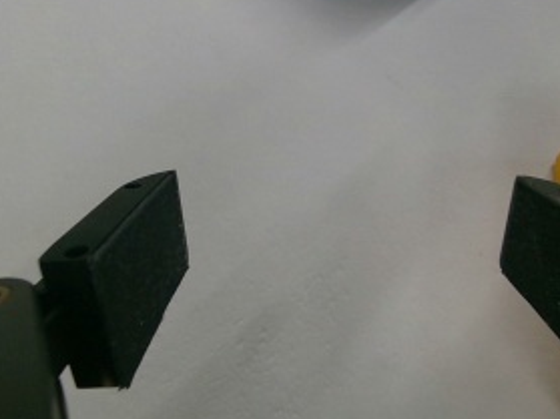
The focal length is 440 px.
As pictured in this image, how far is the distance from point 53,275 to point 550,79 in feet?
0.729

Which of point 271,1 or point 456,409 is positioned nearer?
point 456,409

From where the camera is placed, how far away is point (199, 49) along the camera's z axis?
0.711 ft

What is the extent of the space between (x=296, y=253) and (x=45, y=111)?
0.133 meters

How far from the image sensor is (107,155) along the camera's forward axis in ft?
0.643

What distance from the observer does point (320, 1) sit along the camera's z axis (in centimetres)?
22.6

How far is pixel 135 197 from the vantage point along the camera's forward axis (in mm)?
92

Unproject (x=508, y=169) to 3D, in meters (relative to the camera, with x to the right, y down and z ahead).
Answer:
(0.100, -0.018, 0.183)

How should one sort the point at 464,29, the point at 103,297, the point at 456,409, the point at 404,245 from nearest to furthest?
the point at 103,297 < the point at 456,409 < the point at 404,245 < the point at 464,29

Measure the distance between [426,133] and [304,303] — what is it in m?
0.094

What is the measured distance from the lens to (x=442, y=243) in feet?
0.563

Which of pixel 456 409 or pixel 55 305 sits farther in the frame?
pixel 456 409

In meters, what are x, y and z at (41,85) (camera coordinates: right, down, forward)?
(-0.111, -0.058, 0.213)

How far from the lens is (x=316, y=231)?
6.95 inches

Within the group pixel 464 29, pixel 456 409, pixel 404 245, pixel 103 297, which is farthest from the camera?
pixel 464 29

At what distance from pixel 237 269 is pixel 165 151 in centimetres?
6.4

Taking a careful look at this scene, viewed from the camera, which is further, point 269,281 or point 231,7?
point 231,7

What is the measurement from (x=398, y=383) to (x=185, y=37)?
0.185m

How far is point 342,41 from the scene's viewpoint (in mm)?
215

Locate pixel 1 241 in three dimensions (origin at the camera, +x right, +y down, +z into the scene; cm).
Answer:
(-11.1, 1.3, 18.3)

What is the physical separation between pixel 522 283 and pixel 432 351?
7.1 centimetres

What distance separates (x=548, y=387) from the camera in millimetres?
148

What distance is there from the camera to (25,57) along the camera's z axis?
0.220m
